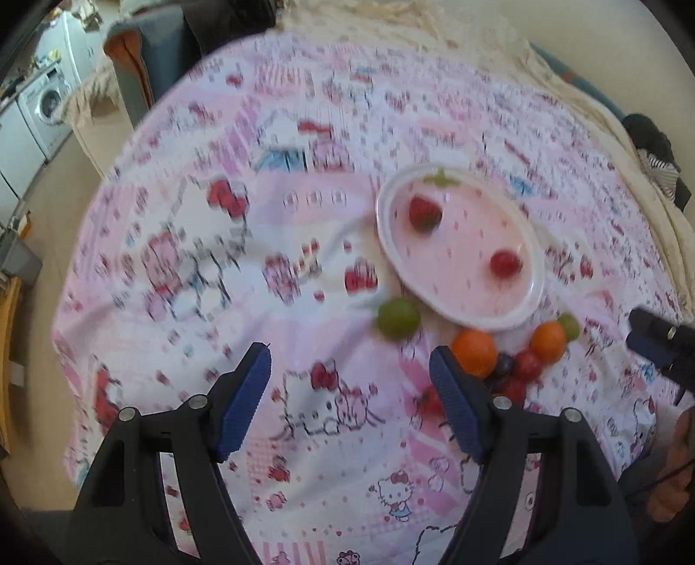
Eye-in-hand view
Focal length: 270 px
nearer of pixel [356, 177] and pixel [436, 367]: pixel [436, 367]
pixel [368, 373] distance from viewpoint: 18cm
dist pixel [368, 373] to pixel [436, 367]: 9cm
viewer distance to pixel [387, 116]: 34cm
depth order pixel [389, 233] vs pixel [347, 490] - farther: pixel [389, 233]
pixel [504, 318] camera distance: 21cm
